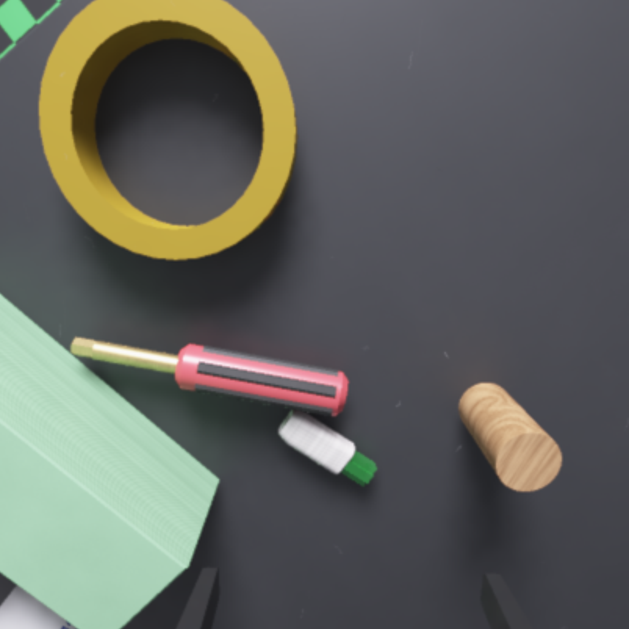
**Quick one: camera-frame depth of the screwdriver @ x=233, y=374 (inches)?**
9.6 in

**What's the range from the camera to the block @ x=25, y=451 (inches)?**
7.8 in

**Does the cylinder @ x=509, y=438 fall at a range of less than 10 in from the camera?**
yes

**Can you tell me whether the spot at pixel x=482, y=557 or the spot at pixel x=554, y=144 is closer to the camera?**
the spot at pixel x=554, y=144

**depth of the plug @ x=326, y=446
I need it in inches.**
10.3 in

